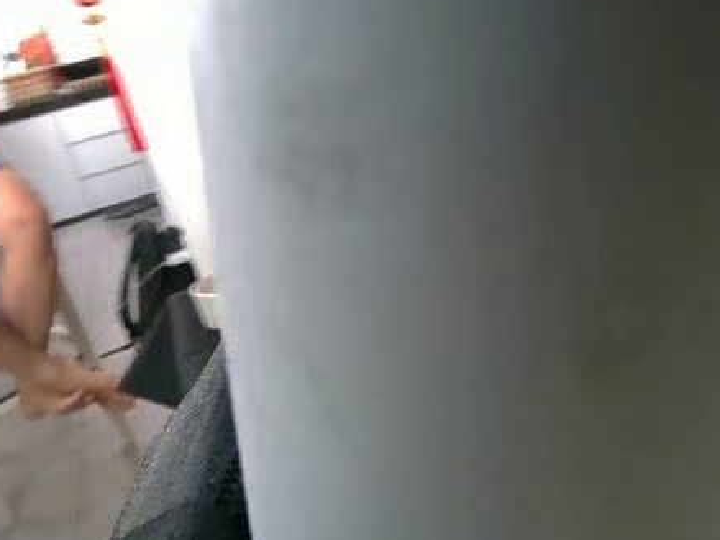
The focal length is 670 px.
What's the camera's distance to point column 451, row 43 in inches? 1.6 inches
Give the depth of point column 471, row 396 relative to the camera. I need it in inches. 2.0 inches
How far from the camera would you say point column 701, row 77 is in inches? 1.5 inches
